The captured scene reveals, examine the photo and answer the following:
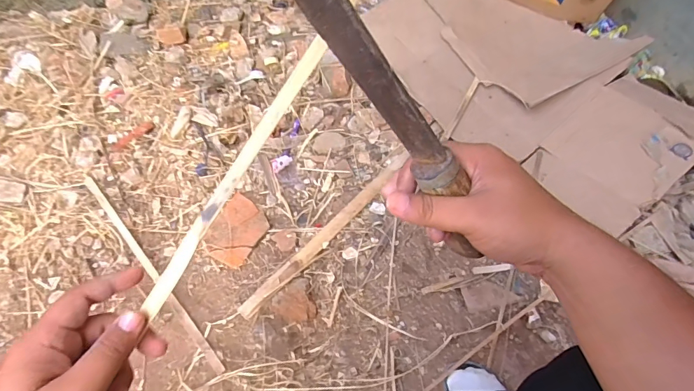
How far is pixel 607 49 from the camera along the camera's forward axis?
3.380 feet

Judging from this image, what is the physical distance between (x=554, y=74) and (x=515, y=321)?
25.51 inches

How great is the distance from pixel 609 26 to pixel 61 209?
1.497 meters

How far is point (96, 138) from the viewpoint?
102.7 cm

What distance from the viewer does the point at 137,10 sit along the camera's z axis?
1.294 meters

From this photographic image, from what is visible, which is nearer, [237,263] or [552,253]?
[552,253]

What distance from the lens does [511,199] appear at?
27.2cm

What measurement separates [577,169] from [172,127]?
0.967 meters

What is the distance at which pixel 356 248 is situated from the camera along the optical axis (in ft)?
2.830

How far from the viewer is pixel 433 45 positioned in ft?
3.613

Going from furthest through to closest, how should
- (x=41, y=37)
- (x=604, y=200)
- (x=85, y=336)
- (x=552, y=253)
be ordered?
(x=41, y=37) > (x=604, y=200) > (x=85, y=336) > (x=552, y=253)

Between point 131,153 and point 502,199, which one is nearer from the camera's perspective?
point 502,199

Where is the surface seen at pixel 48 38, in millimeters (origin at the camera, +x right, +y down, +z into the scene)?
(-924, -485, 1256)

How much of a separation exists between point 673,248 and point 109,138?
1301 mm

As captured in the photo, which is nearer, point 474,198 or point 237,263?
point 474,198

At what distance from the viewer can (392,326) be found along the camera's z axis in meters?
0.777

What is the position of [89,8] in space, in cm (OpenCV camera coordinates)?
(-83.8, -60.9, 132.1)

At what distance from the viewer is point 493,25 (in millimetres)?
1113

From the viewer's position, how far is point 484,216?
0.268 metres

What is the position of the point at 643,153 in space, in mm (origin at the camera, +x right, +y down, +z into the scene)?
(640, -90, 863)

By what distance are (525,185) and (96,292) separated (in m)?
0.316

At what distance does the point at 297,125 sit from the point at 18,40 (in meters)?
0.976

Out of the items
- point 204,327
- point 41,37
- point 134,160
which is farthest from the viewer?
point 41,37
